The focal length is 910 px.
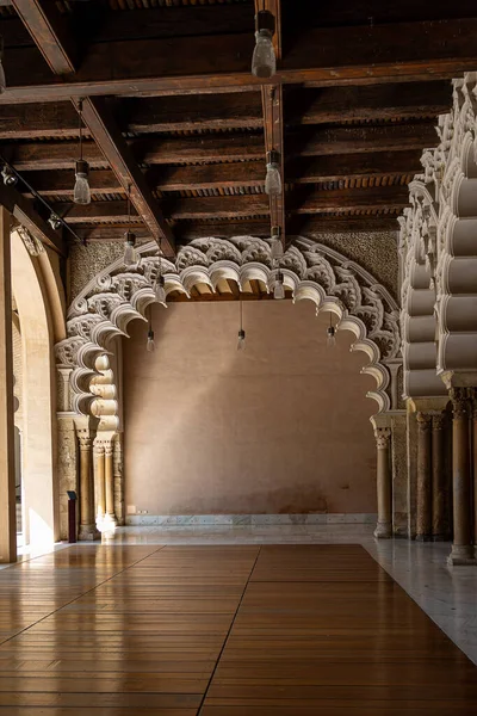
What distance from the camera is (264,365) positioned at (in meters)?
15.3

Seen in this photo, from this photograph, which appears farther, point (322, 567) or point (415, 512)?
point (415, 512)

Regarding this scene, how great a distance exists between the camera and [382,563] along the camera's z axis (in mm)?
8156

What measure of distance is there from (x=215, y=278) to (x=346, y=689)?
8.09m

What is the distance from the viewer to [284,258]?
11188mm

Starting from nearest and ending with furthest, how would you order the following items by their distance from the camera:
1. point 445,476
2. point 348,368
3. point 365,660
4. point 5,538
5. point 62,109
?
point 365,660 < point 62,109 < point 5,538 < point 445,476 < point 348,368

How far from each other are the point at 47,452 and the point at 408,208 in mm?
5170

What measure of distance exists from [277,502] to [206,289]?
375 centimetres

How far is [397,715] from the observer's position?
3344mm

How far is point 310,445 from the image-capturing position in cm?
1516

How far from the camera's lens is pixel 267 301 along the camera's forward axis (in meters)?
15.3

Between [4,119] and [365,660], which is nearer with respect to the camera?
[365,660]

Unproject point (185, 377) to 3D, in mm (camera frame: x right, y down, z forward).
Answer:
(-903, 335, 15445)

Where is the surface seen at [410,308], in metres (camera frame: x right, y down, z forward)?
(1.96, -0.56, 10.31)

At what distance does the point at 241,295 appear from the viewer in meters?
15.3

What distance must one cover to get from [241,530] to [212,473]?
199 centimetres

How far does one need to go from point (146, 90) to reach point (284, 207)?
3.86 m

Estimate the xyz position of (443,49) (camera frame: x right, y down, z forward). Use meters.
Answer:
(1.26, -1.90, 5.60)

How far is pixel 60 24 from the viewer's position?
17.9ft

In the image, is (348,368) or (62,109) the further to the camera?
(348,368)

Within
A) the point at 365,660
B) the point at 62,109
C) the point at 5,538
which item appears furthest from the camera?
the point at 5,538

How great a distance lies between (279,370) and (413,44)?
991 cm

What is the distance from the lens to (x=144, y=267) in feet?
37.4
